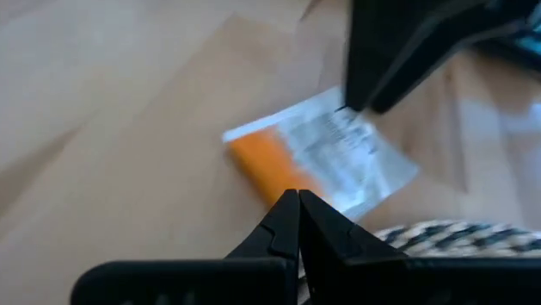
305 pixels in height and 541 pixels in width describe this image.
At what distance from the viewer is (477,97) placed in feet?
0.657

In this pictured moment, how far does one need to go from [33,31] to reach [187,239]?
142 millimetres

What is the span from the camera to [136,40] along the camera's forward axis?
160 millimetres

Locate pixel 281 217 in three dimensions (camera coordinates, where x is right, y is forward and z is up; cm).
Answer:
(0.3, 7.8, -1.8)

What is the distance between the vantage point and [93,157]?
0.387 ft

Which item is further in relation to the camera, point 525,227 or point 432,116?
point 432,116

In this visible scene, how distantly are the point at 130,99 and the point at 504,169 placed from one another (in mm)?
211

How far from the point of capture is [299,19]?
21.2 cm

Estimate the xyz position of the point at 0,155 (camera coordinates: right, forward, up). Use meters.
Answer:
(-0.108, 0.111, -0.001)

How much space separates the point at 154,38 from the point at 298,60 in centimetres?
9.0

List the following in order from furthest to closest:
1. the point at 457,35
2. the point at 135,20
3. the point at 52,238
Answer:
the point at 135,20 > the point at 457,35 > the point at 52,238

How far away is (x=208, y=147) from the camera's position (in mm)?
130

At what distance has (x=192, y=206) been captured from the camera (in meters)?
0.112

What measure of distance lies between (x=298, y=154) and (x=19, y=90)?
0.132 metres

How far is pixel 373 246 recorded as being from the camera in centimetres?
6.1

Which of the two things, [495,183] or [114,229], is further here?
[495,183]

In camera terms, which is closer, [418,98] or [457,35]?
[457,35]

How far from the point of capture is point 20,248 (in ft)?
0.311

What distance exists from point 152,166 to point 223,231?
0.043 meters

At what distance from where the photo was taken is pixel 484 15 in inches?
5.16

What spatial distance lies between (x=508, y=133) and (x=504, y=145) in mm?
16

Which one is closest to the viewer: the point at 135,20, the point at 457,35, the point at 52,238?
the point at 52,238

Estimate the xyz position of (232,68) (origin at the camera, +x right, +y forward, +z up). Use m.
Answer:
(-0.023, 0.166, 0.050)
